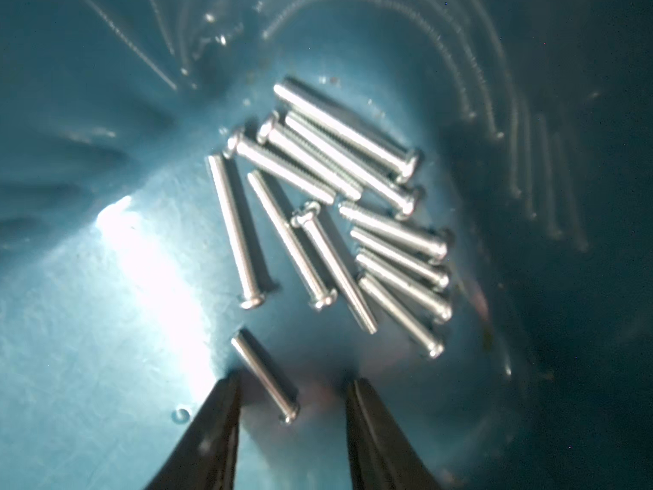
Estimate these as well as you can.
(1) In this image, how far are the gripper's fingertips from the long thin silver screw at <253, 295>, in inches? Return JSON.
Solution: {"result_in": 1.4}
